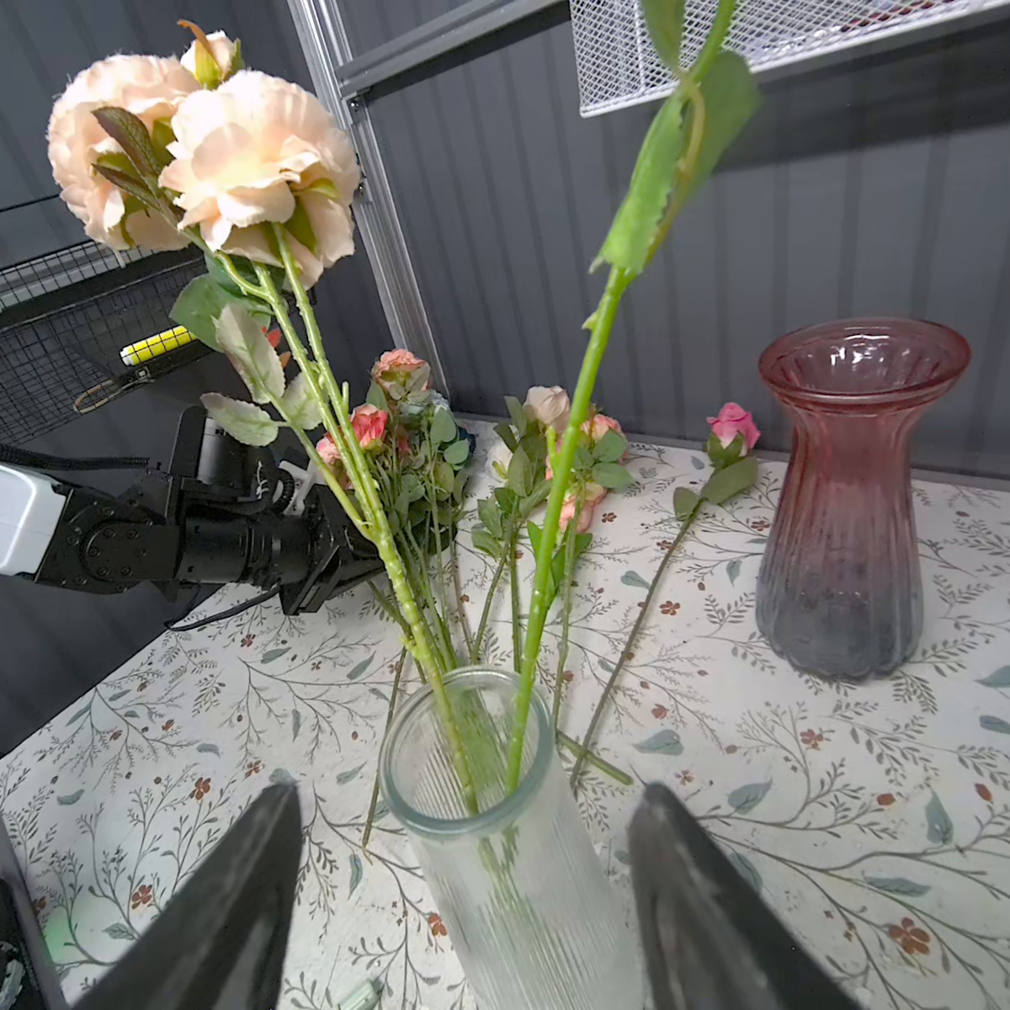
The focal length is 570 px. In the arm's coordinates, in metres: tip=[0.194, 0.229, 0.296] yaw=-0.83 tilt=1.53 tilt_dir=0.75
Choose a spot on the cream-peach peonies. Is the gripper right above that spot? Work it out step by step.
Cream-peach peonies: at (229, 166)
Where the gripper would land: below the image
Gap right in the image ≈ -0.066 m
Gap up in the image ≈ 0.196 m
Image right, in the arm's axes = (cos(yaw), sin(yaw)) = (cos(-0.83), sin(-0.83)) = (0.675, -0.738)
Image up, in the arm's axes = (-sin(yaw), cos(yaw)) = (0.738, 0.675)
Move = gap right × image right + gap up × image up = -0.066 × (0.675, -0.738) + 0.196 × (0.738, 0.675) = (0.100, 0.181) m
New position = tip + move = (0.194, 0.229) + (0.100, 0.181) = (0.294, 0.410) m
Distance to move = √(0.100² + 0.181²) = 0.207 m
Lined up (within 0.02 m)? 0.207 ≥ 0.02, so no
